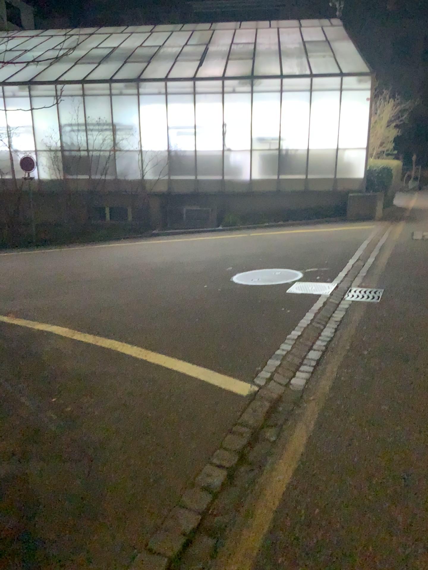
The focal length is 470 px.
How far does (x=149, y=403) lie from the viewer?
301cm

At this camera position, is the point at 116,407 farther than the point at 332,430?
Yes

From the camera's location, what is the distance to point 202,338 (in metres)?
4.19

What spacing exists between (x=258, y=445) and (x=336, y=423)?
518mm

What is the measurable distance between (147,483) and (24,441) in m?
0.78

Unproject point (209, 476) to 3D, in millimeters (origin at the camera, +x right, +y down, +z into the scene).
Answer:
(-17, 972, 2332)

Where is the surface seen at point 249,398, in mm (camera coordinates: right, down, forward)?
(237, 778, 3080)

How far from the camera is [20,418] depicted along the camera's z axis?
2824 mm

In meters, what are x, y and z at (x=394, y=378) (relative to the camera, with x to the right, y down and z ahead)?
(1.27, 0.70, 3.33)

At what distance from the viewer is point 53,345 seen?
13.6 feet

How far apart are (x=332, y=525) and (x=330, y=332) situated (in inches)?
95.2

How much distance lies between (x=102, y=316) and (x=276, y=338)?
186 cm

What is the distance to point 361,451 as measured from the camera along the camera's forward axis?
8.20 feet

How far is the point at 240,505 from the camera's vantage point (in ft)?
7.04

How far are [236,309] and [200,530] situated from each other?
3031 mm

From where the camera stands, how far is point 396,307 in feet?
16.0

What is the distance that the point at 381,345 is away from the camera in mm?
3961

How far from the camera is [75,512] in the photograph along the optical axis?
2076 millimetres

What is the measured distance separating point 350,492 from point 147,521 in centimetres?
93
